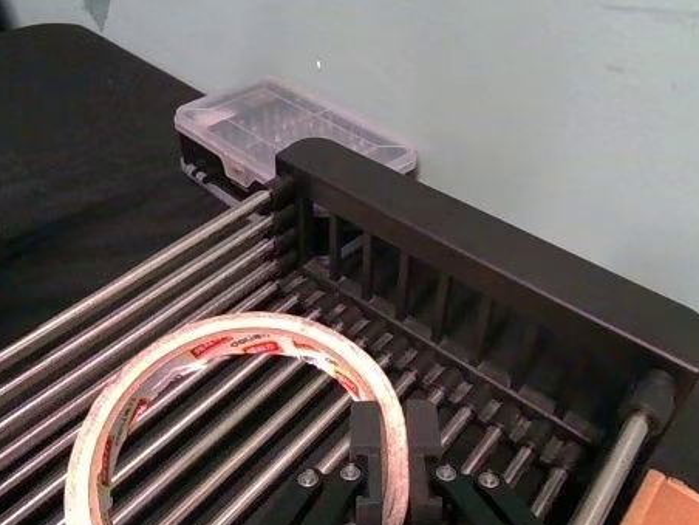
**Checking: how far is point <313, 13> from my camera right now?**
about 41.7 centimeters

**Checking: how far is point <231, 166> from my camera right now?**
about 39.8 centimeters

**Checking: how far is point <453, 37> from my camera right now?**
about 33.9 centimeters

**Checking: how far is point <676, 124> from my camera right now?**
about 26.9 centimeters

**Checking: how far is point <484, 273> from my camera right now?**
about 25.7 centimeters

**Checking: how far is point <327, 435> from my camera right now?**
about 28.5 centimeters

